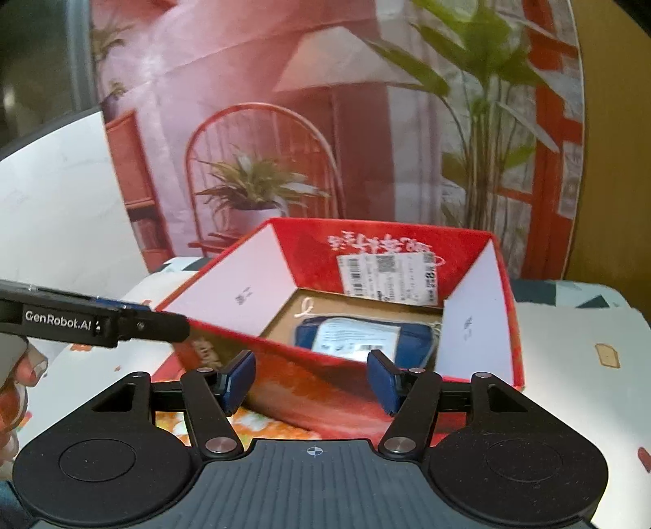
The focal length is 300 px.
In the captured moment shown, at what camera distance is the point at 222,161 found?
2.304 ft

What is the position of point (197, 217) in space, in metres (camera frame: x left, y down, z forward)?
(0.330, -0.197, 0.831)

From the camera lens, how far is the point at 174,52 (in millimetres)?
554

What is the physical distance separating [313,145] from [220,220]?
34.9cm

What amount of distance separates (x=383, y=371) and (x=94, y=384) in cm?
47.1

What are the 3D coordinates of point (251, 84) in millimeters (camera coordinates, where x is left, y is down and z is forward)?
(131, -446, 562)

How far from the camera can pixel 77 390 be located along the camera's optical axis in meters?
0.36

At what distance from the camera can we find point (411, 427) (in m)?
0.06

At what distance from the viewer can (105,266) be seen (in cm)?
108.8

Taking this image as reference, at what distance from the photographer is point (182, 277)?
616mm

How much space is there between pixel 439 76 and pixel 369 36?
0.505 ft

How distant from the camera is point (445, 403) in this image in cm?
8.3

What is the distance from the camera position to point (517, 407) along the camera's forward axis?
0.211ft

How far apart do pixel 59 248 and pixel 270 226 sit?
1.08 meters

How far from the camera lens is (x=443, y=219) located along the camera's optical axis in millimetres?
592

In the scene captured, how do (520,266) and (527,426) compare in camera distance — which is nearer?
(527,426)

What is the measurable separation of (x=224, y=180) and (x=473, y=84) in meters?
0.62

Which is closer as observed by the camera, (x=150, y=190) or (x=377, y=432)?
(x=377, y=432)

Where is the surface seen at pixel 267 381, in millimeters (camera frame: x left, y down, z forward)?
(37, 82, 247)

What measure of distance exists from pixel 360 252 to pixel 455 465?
0.38 meters

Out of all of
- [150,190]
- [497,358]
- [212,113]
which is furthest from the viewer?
[150,190]

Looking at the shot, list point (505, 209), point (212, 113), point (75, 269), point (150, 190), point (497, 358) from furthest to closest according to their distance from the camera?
point (75, 269), point (150, 190), point (212, 113), point (505, 209), point (497, 358)

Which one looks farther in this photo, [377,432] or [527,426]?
[377,432]
